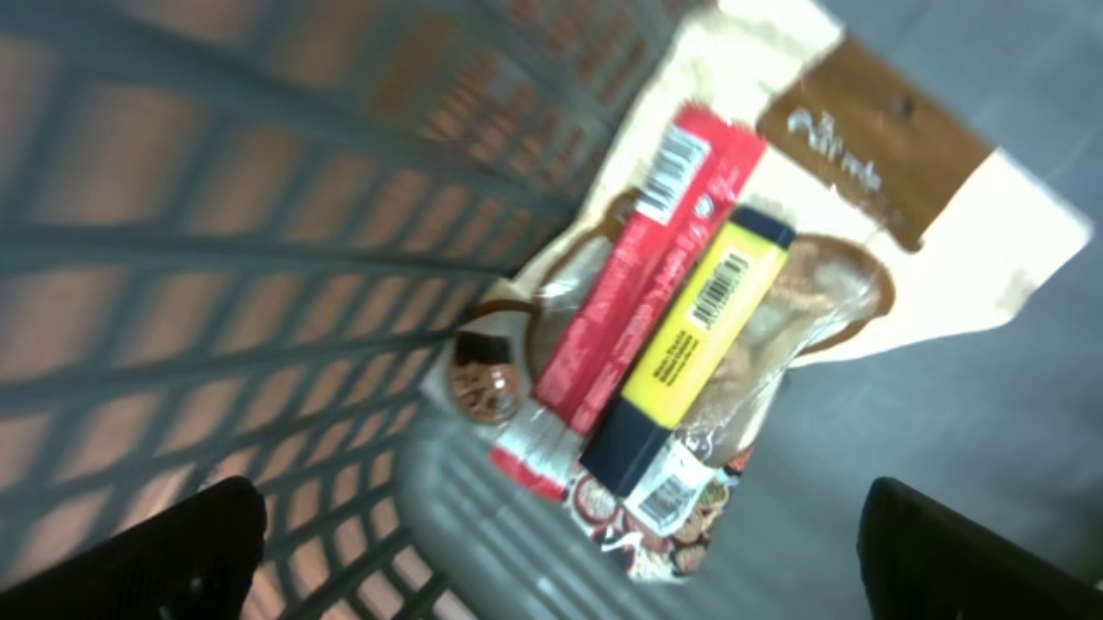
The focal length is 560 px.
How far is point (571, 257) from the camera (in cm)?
22.9
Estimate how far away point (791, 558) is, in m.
0.24
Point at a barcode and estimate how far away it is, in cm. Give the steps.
Pixel: (683, 152)
Edge pixels: (651, 216), (692, 134)
Span in the image = √((692 − 651)² + (216 − 134)²) = 92 px
Actual span ≈ 3.2 cm
Distance = focal length × actual span / span in the image = 560 × 3.2 / 92 = 19.5 cm
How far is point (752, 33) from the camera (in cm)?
20.1
